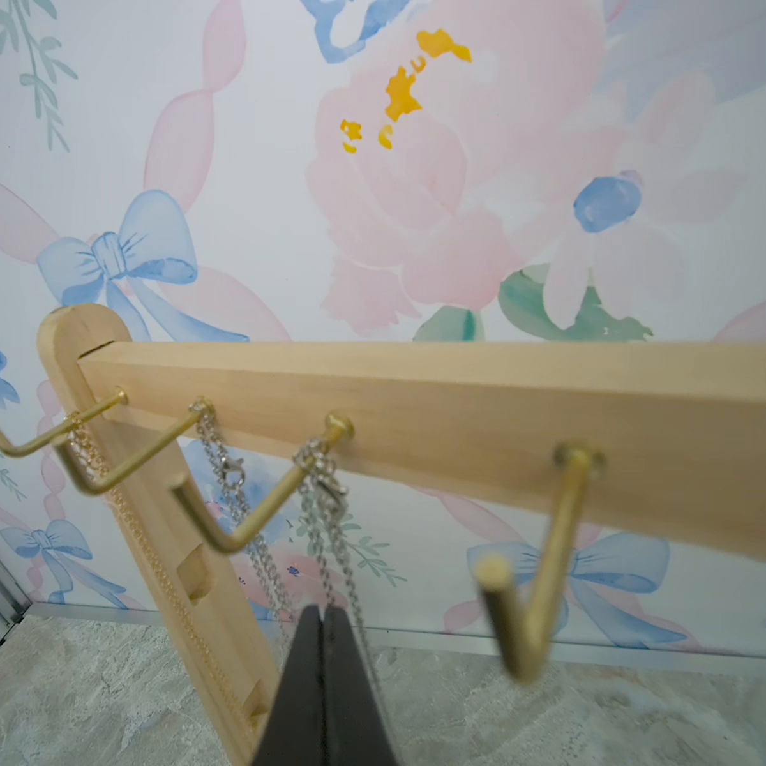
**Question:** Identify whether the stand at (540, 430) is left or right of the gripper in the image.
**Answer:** right

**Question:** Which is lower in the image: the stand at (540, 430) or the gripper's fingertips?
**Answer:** the gripper's fingertips

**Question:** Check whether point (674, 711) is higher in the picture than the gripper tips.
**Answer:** no

